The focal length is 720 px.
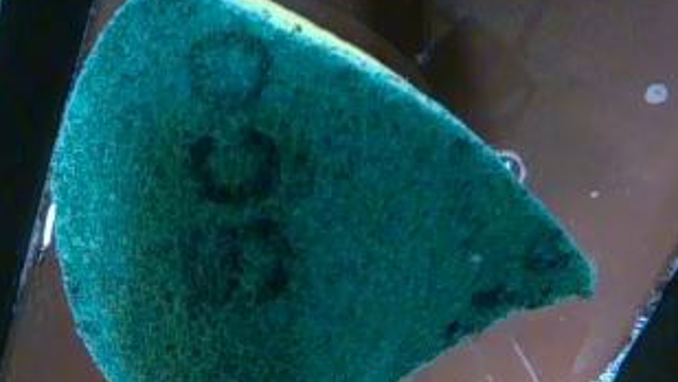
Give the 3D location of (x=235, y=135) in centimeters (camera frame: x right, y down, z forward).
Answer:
(-1.1, -0.6, 7.4)

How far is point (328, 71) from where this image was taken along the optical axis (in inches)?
2.99

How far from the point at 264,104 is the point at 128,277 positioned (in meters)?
0.024

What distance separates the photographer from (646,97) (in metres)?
0.194

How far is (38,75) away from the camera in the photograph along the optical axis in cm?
18.0

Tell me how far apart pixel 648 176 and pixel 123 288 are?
160 mm

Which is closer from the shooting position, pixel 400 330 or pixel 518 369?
pixel 400 330

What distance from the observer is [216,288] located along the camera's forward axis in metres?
0.074

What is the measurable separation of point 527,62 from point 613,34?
2.1 cm

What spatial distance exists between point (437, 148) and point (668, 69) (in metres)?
0.136

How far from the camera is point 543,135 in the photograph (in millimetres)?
196

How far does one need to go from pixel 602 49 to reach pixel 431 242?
133 mm

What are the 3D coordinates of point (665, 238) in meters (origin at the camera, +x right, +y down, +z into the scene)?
(0.085, 0.013, 0.202)

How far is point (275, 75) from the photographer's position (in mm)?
75

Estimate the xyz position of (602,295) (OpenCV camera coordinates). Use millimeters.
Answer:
(71, 29, 207)

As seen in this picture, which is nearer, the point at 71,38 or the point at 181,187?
the point at 181,187

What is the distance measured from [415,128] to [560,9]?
0.126 meters

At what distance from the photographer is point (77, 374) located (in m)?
0.220

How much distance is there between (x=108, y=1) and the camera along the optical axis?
0.191 metres

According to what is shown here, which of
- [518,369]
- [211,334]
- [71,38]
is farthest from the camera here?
[518,369]

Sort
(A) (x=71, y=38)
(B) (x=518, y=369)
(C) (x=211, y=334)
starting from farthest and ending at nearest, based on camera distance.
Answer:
(B) (x=518, y=369), (A) (x=71, y=38), (C) (x=211, y=334)

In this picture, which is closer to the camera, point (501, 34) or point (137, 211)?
point (137, 211)

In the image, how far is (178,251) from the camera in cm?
7.5
